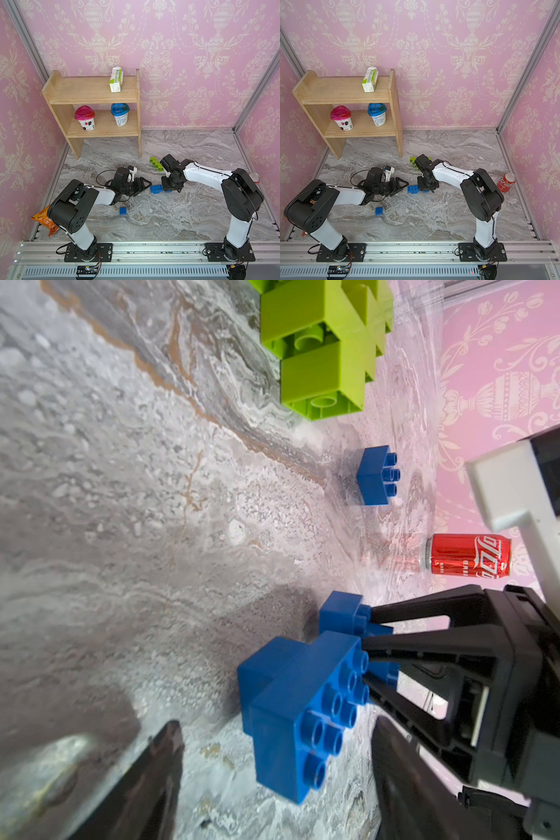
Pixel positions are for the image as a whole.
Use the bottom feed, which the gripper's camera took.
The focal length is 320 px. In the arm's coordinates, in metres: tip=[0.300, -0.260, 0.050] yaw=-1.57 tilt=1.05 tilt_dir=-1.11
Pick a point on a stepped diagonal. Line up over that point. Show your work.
Stepped diagonal: at (325, 342)
Going straight down, the gripper lands at: (192, 696)
Error right in the image ~ 0.059 m
Error up in the image ~ 0.136 m
Image right, in the arm's axes = (cos(yaw), sin(yaw)) = (cos(-1.57), sin(-1.57)) = (0.001, -1.000)
Image up, in the arm's axes = (-sin(yaw), cos(yaw)) = (1.000, 0.001)
Move = error right * image right + error up * image up = 0.059 * (0.001, -1.000) + 0.136 * (1.000, 0.001) = (0.136, -0.059) m
Target = tip + move = (0.300, -0.260) + (0.136, -0.059) = (0.436, -0.319) m
Distance to move = sqrt(0.136**2 + (-0.059)**2) = 0.148 m
Already lined up (within 0.02 m)? 0.148 >= 0.02, so no
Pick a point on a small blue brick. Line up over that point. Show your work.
Small blue brick: at (343, 613)
Going straight down, the gripper lands at: (192, 696)
Error right in the image ~ 0.089 m
Error up in the image ~ 0.014 m
Image right, in the arm's axes = (cos(yaw), sin(yaw)) = (cos(-1.57), sin(-1.57)) = (0.001, -1.000)
Image up, in the arm's axes = (-sin(yaw), cos(yaw)) = (1.000, 0.001)
Move = error right * image right + error up * image up = 0.089 * (0.001, -1.000) + 0.014 * (1.000, 0.001) = (0.014, -0.089) m
Target = tip + move = (0.300, -0.260) + (0.014, -0.089) = (0.314, -0.349) m
Distance to move = sqrt(0.014**2 + (-0.089)**2) = 0.090 m
Already lined up (within 0.02 m)? 0.090 >= 0.02, so no
